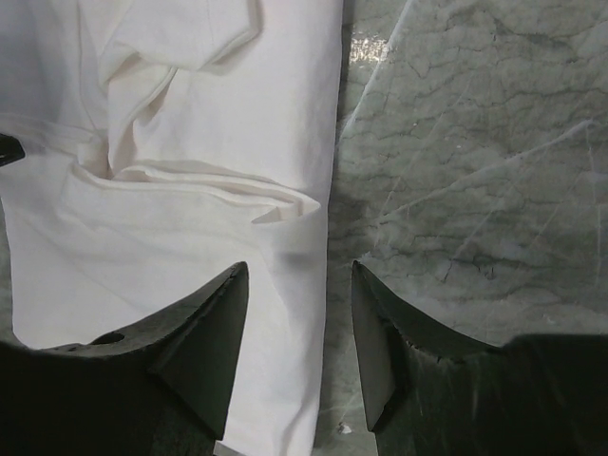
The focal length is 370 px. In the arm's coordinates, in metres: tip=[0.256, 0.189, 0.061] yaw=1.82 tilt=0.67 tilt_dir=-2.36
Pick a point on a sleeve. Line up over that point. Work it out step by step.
Sleeve: pixel (185, 39)
Where the gripper would land: (320, 251)
Error right in the image: about -0.068 m
Error up in the image: about 0.093 m
Image right, in the arm's axes = (cos(yaw), sin(yaw)) = (cos(1.82), sin(1.82)) = (-0.247, 0.969)
Image up, in the arm's axes = (-sin(yaw), cos(yaw)) = (-0.969, -0.247)
Move = error right * image right + error up * image up = -0.068 * (-0.247, 0.969) + 0.093 * (-0.969, -0.247) = (-0.073, -0.089) m
New position = tip + move = (0.256, 0.189) + (-0.073, -0.089) = (0.183, 0.100) m
Length of the move = sqrt((-0.073)^2 + (-0.089)^2) = 0.115 m
Lined up before the move (within 0.02 m)? 0.115 >= 0.02, so no
